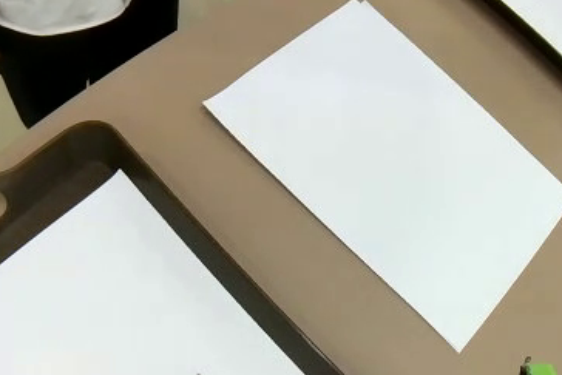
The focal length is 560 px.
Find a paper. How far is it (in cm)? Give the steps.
Position in the image: (357, 122)
Endpoints: (281, 50), (518, 275)
Apparent size = √((518 − 281)² + (275 − 50)²) = 327 px
Real size ≈ 30.0 cm
Depth = focal length × real size ÷ apparent size = 560 × 30.0 ÷ 327 = 51.4 cm
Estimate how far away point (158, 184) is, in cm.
40.3
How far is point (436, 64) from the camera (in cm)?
54.9
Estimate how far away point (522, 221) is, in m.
0.503
